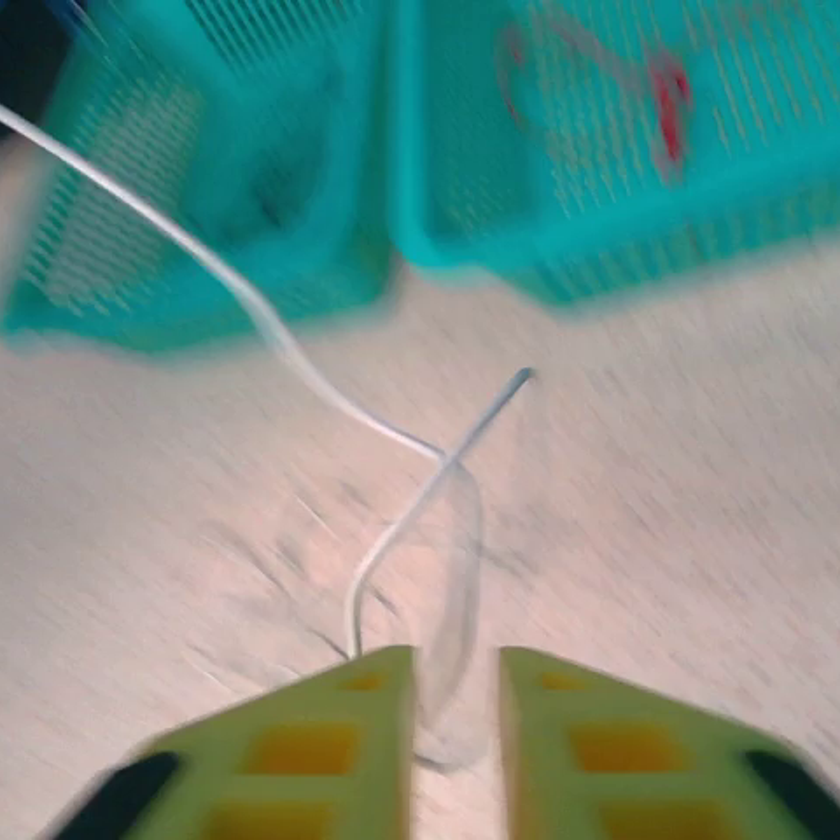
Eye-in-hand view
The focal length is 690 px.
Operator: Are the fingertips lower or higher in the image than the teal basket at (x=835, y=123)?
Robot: The fingertips are lower in the image.
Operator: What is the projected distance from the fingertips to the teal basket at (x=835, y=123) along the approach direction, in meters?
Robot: Estimated 0.170 meters.
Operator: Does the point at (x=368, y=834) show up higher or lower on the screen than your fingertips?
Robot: In the shot, the point at (x=368, y=834) appears lower than the fingertips.
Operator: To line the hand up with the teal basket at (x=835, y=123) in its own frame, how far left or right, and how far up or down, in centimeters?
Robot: Go 12.2 centimeters to the right and 6.3 centimeters up.
